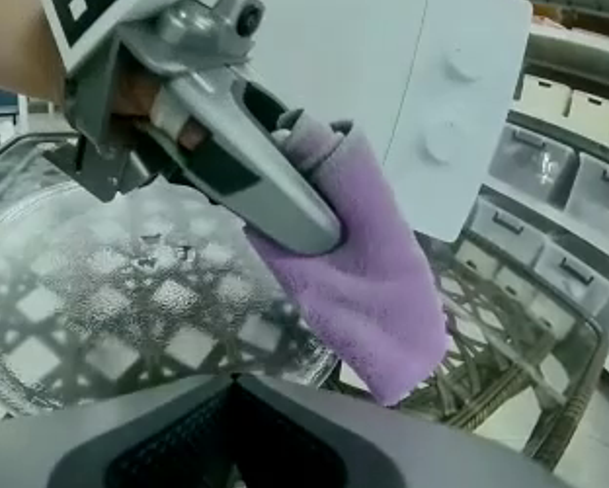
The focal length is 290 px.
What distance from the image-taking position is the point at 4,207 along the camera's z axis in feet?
0.58

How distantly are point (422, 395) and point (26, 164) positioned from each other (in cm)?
45.4

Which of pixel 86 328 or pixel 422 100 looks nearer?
pixel 86 328

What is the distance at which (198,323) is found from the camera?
164 mm

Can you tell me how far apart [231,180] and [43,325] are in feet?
0.43

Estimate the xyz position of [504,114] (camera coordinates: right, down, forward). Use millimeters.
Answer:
(185, -113, 238)

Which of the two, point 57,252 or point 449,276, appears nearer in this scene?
point 57,252

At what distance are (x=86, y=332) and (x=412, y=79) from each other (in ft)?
1.05

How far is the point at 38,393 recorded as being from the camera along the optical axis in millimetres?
91

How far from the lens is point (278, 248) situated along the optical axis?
14.4cm

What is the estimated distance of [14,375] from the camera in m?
0.09

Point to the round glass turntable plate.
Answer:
(127, 297)

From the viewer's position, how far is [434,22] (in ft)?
0.73

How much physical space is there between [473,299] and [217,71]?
0.942 feet

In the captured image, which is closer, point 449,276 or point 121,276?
point 121,276

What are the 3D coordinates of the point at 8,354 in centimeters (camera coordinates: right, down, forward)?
(-14.2, 5.8, 9.6)

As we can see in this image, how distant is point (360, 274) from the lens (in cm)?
13.6

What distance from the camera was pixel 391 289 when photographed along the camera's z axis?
0.13 metres
